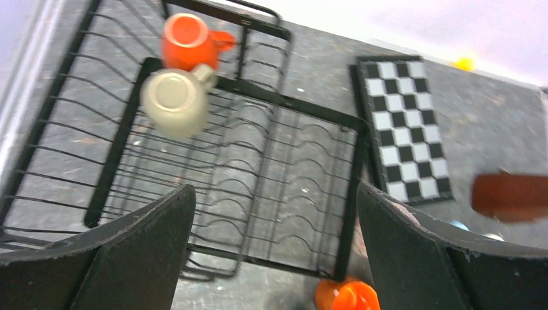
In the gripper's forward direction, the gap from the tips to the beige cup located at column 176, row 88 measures 13.9 centimetres.
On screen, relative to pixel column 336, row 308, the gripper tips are higher.
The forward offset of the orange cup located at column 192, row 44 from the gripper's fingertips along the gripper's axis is 18.3 centimetres.
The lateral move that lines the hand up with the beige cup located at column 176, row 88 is 9.5 centimetres to the left.
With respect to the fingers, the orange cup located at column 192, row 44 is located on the left.
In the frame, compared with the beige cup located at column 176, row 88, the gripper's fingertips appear lower.
